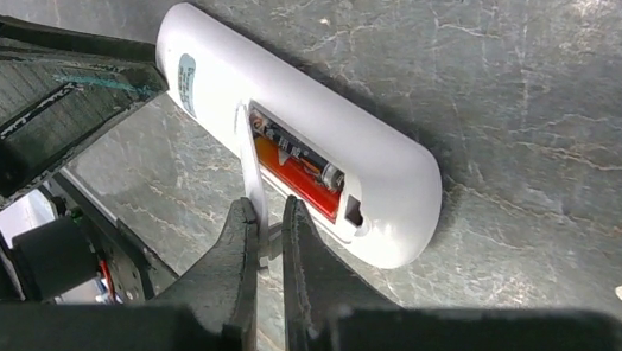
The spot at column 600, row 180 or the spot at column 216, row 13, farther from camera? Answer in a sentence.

Between the spot at column 600, row 180 and the spot at column 216, row 13, the more distant from the lens is the spot at column 216, row 13.

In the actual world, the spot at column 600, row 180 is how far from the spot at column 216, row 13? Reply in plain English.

Straight-line distance, the spot at column 600, row 180 to the spot at column 216, row 13: 151 mm.

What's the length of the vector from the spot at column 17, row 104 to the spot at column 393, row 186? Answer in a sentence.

The real-world distance between the spot at column 17, row 104 and the spot at column 393, row 186 is approximately 152 mm.

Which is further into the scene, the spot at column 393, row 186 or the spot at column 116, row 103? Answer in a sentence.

For the spot at column 393, row 186 versus the spot at column 116, row 103, the deeper object is the spot at column 116, row 103.

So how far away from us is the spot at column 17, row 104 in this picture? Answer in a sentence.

Along the camera's viewing axis, the spot at column 17, row 104 is 196 mm out.

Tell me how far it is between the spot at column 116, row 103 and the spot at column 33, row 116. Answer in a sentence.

The distance separating the spot at column 116, row 103 and the spot at column 33, row 116 is roughly 33 mm.

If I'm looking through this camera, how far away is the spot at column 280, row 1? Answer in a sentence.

From the lens, the spot at column 280, row 1 is about 176 mm away.

